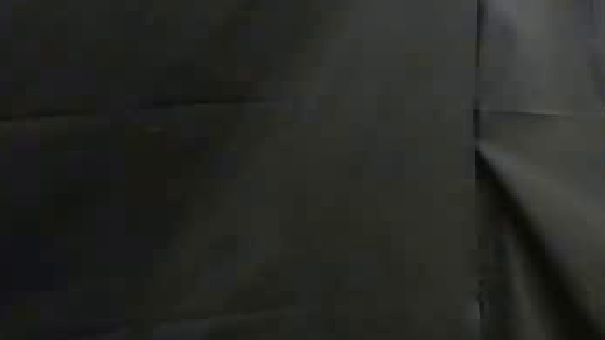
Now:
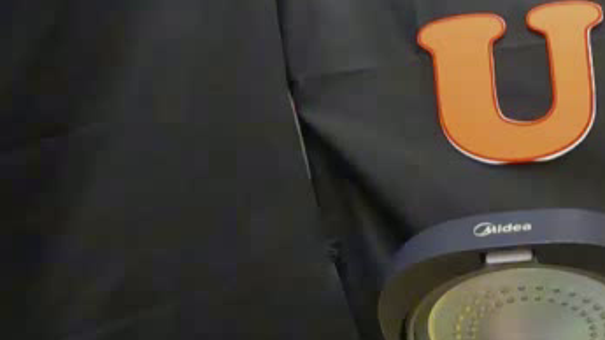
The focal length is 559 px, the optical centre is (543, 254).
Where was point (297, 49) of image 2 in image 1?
[483, 80]
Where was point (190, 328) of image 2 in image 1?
[320, 339]
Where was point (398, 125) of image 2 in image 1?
[576, 177]
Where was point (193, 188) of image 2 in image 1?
[361, 194]
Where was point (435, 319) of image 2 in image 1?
out of view
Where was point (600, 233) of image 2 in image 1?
out of view
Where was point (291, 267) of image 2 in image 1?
[433, 296]
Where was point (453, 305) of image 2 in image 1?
out of view
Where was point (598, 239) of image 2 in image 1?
out of view
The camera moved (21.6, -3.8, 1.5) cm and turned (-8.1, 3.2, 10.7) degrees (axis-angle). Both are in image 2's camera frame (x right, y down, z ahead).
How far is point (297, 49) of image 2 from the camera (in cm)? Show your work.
Match in image 1: (483, 80)
Lens distortion: too large to triangulate
Depth ≈ 91.3 cm
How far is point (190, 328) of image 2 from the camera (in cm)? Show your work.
Match in image 1: (320, 339)
Lens distortion: too large to triangulate
Depth ≈ 77.5 cm
